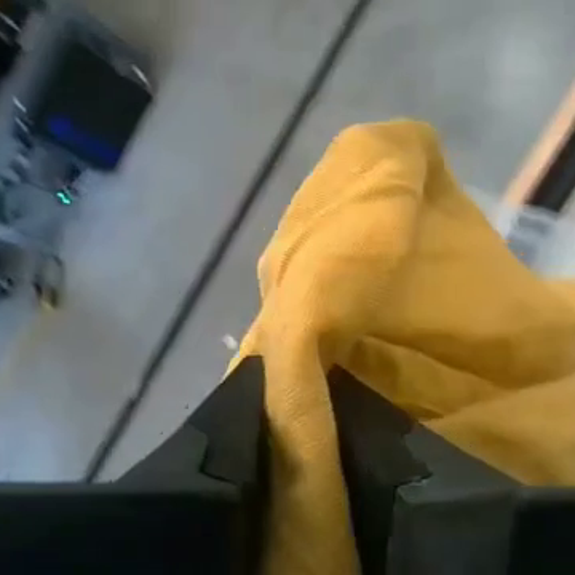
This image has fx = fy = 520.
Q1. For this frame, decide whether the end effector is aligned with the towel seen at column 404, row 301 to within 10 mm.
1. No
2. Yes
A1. 1

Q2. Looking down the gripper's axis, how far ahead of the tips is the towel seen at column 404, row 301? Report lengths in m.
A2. 0.015 m

